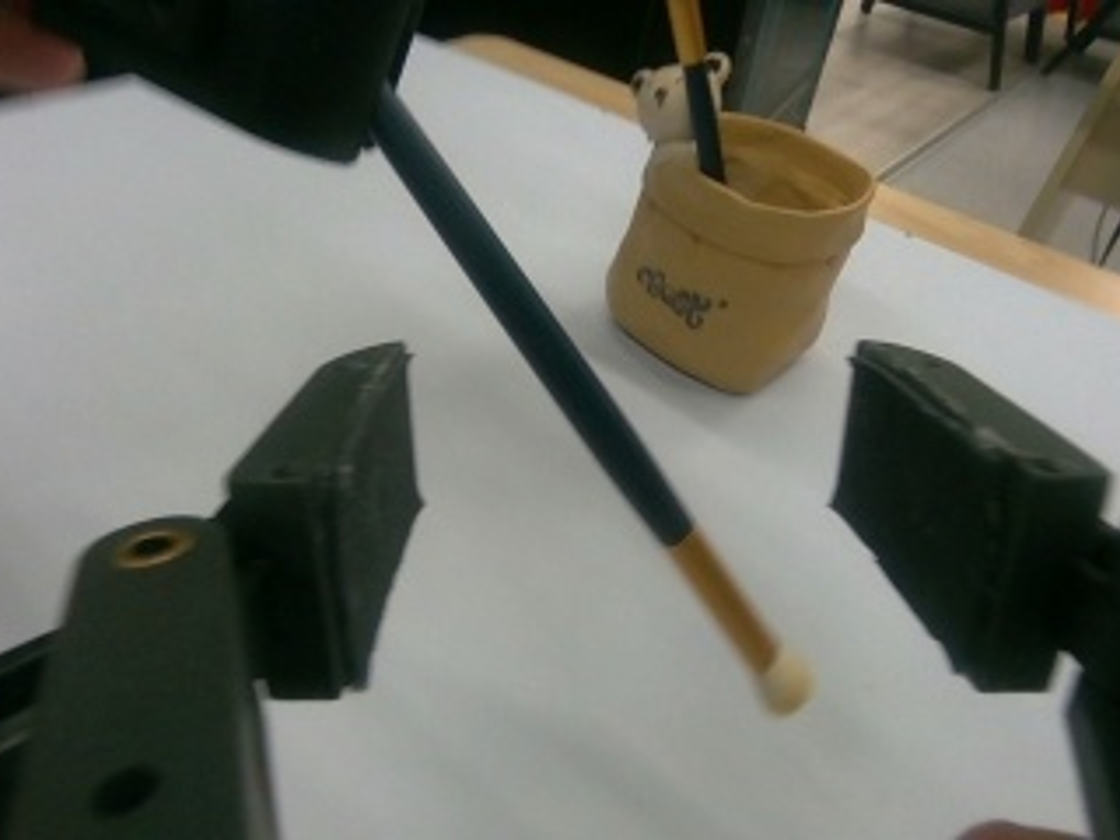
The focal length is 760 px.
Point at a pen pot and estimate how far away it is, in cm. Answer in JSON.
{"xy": [733, 250], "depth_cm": 24.8}
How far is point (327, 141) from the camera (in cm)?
9.8
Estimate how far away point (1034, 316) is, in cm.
35.1
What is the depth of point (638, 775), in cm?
18.0
